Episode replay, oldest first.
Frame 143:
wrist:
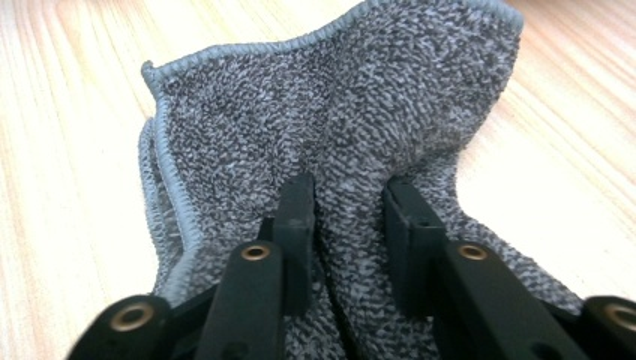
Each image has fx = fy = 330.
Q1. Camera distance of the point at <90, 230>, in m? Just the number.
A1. 0.114

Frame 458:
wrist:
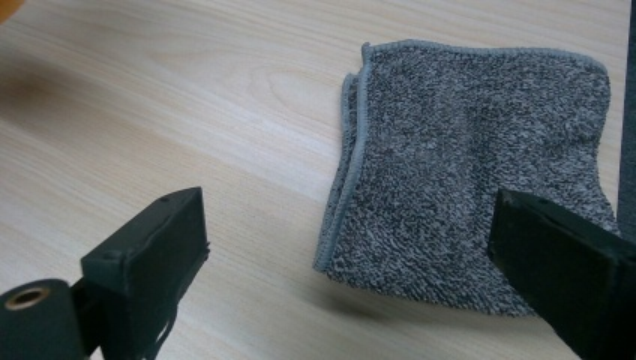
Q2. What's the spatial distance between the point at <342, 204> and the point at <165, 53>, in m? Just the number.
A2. 0.178

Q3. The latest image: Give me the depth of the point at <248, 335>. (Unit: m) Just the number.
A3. 0.149

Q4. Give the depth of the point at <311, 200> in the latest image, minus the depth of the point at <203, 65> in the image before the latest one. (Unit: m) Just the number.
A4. 0.058

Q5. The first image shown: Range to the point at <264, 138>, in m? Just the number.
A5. 0.111

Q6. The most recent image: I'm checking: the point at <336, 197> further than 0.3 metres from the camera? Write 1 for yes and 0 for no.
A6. 0

